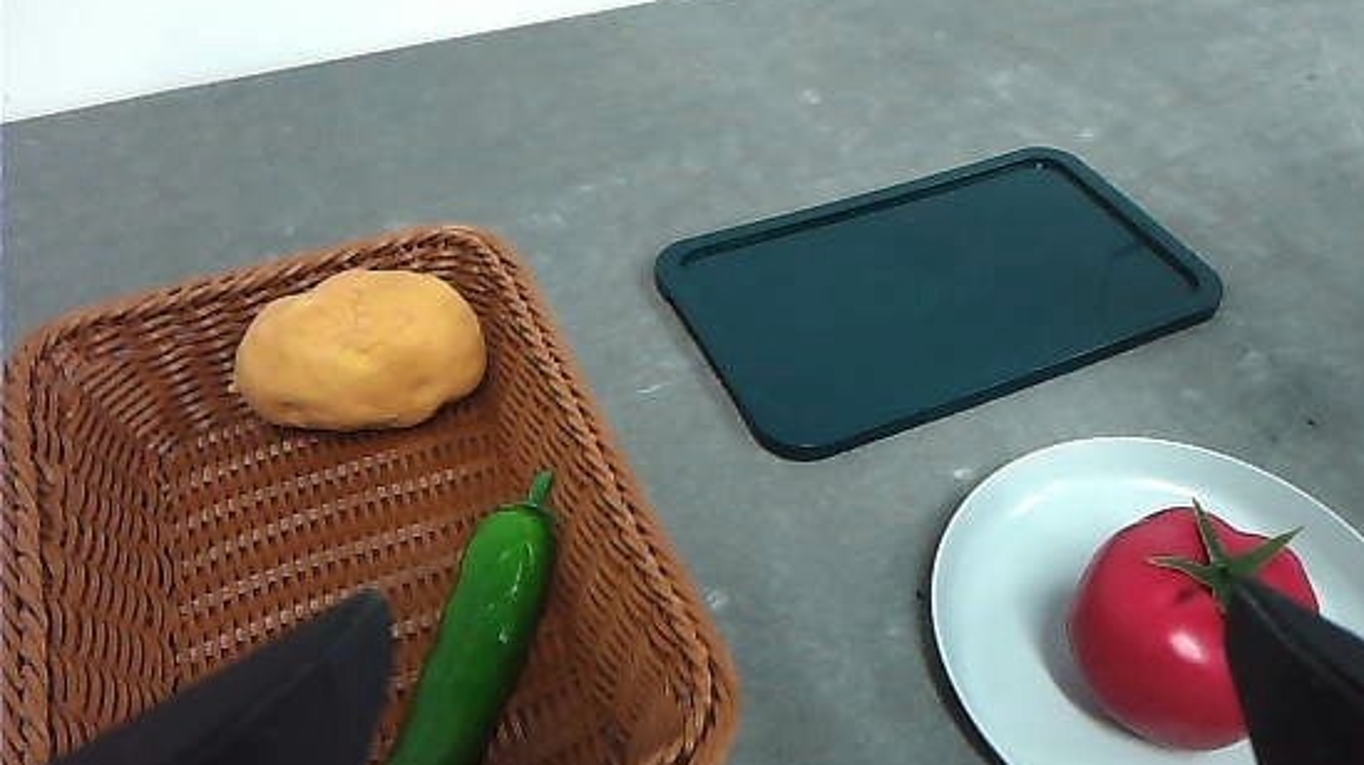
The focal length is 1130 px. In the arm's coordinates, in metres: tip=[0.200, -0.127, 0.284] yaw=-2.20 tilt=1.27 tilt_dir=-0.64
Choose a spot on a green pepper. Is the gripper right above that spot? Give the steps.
Green pepper: pixel (468, 664)
Where the gripper would land: below the image
Gap right in the image ≈ -0.110 m
Gap up in the image ≈ 0.150 m
Image right, in the arm's axes = (cos(yaw), sin(yaw)) = (cos(-2.20), sin(-2.20)) = (-0.589, -0.808)
Image up, in the arm's axes = (-sin(yaw), cos(yaw)) = (0.808, -0.589)
Move = gap right × image right + gap up × image up = -0.110 × (-0.589, -0.808) + 0.150 × (0.808, -0.589) = (0.186, 0.001) m
Target = tip + move = (0.200, -0.127) + (0.186, 0.001) = (0.386, -0.126) m
Length of the move = √(0.186² + 0.001²) = 0.186 m
Lined up (within 0.02 m)? 0.186 ≥ 0.02, so no
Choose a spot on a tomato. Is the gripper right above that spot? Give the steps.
Tomato: pixel (1159, 632)
Where the gripper would land: below the image
Gap right in the image ≈ 0.115 m
Gap up in the image ≈ 0.154 m
Image right, in the arm's axes = (cos(yaw), sin(yaw)) = (cos(-2.20), sin(-2.20)) = (-0.589, -0.808)
Image up, in the arm's axes = (-sin(yaw), cos(yaw)) = (0.808, -0.589)
Move = gap right × image right + gap up × image up = 0.115 × (-0.589, -0.808) + 0.154 × (0.808, -0.589) = (0.057, -0.184) m
Target = tip + move = (0.200, -0.127) + (0.057, -0.184) = (0.257, -0.311) m
Length of the move = √(0.057² + (-0.184)²) = 0.193 m
Lined up (within 0.02 m)? 0.193 ≥ 0.02, so no
